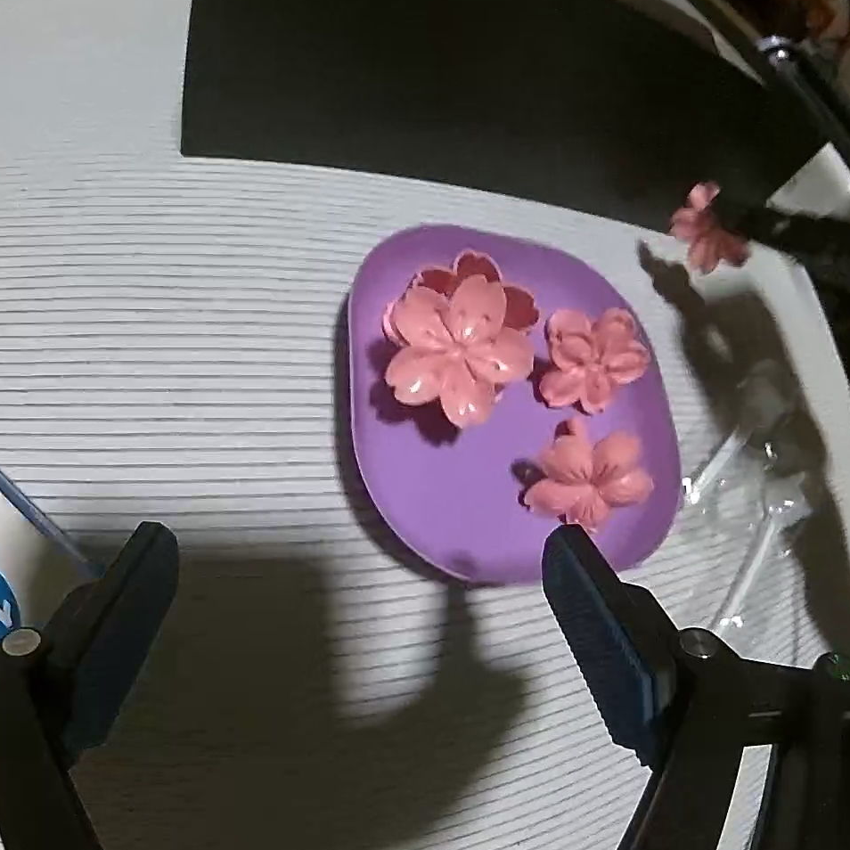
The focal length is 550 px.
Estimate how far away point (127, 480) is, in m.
0.149
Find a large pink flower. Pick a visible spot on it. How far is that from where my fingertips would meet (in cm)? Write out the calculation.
Where the fingertips would meet: at (356, 527), depth ≈ 13.1 cm
Large pink flower: at (459, 353), depth ≈ 16.0 cm
Ahead = object depth - fingertip depth = 16.0 - 13.1 = 2.9 cm
Right of the fingertips ≈ 3.0 cm
Down from the fingertips ≈ -4.4 cm
Distance = √(ahead² + right² + down²) = √(2.9² + 3.0² + (-4.4)²) = 6.1 cm
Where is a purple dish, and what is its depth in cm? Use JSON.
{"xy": [449, 490], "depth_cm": 17.3}
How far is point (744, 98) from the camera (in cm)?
18.3
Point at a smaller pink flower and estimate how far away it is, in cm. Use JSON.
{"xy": [587, 482], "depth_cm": 16.3}
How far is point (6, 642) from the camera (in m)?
0.066
